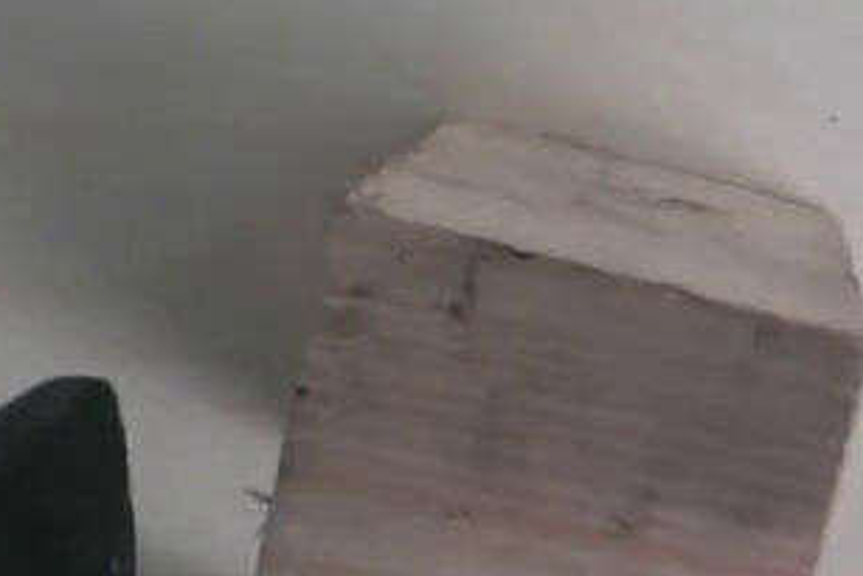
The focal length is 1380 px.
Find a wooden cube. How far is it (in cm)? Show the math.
Position in the image: (577, 391)
Opposite edges: (296, 394), (825, 529)
Span in the image = √((825 − 296)² + (529 − 394)²) = 546 px
True span ≈ 4.7 cm
Depth = focal length × true span / span in the image = 1380 × 4.7 / 546 = 11.9 cm
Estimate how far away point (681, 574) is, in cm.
12.2
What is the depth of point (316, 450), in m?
0.123
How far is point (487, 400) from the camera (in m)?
0.121
